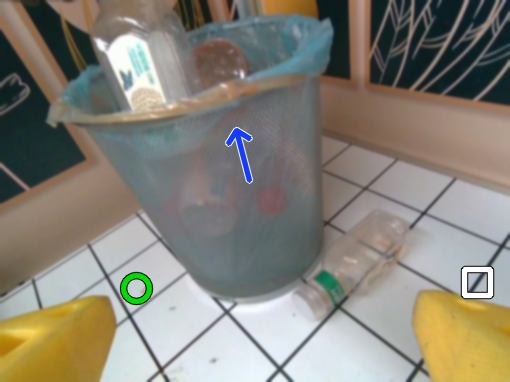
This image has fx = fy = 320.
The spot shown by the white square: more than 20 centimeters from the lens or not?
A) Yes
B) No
A
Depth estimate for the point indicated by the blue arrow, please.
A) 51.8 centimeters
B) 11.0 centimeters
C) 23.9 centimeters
C
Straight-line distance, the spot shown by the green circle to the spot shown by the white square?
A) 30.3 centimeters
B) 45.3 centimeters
B
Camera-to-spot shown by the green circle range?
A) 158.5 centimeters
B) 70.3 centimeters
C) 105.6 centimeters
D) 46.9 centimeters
D
